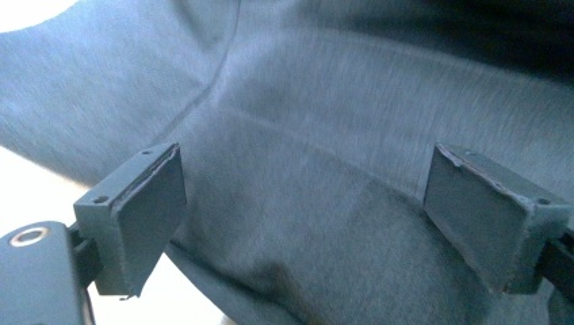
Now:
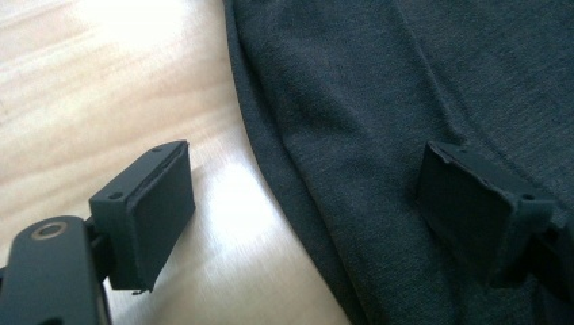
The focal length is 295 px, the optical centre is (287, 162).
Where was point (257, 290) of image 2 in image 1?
out of view
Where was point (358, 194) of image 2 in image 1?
moved
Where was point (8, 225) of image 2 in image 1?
out of view
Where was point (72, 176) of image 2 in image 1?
out of view
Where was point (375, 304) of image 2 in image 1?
moved
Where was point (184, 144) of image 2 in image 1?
on the gripper
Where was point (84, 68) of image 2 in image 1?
out of view
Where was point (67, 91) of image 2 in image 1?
out of view
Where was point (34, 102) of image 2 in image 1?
out of view
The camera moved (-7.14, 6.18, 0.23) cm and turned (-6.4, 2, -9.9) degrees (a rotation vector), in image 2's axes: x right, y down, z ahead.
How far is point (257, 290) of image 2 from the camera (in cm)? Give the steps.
Match in image 1: out of view, so can't triangulate
Estimated depth ≈ 9.4 cm
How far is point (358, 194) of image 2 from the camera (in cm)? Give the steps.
Match in image 1: it moved, so can't triangulate
Estimated depth ≈ 8.8 cm
